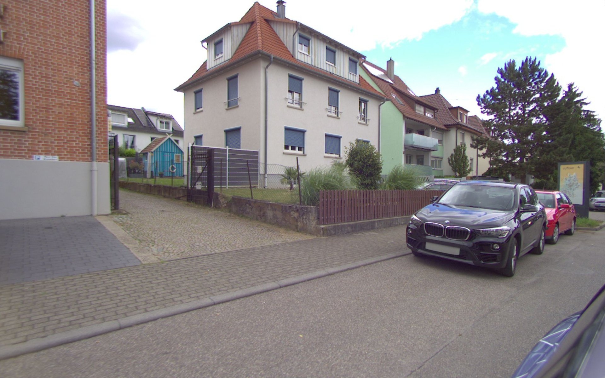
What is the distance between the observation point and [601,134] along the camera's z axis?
43.8 m

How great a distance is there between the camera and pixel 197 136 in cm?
2068

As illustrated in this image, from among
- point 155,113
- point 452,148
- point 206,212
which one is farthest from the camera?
point 155,113

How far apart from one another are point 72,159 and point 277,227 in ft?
19.4

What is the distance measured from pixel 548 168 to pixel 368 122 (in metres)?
16.0

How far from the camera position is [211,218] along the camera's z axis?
9.61 metres

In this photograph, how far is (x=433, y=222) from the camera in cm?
567

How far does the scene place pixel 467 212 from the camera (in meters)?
5.69

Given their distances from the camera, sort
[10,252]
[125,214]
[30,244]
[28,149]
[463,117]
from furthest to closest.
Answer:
1. [463,117]
2. [125,214]
3. [28,149]
4. [30,244]
5. [10,252]

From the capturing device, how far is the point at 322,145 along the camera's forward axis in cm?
1921

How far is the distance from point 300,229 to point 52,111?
23.6 ft

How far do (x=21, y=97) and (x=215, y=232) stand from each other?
19.7 ft

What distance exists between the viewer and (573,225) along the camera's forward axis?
9.75 m

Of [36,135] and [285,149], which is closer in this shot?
[36,135]

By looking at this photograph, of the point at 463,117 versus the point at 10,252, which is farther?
the point at 463,117

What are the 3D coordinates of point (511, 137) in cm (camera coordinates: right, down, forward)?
(1907, -415, 2798)

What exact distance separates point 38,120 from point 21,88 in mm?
839

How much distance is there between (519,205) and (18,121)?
38.2 feet

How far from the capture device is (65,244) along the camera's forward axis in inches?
227

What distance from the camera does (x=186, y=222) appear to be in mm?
8691

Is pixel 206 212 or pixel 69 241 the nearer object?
pixel 69 241

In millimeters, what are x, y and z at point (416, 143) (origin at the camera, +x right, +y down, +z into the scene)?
(10955, -3729, 28983)

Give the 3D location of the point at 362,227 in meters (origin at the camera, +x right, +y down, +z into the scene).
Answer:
(1.84, 1.15, 8.94)
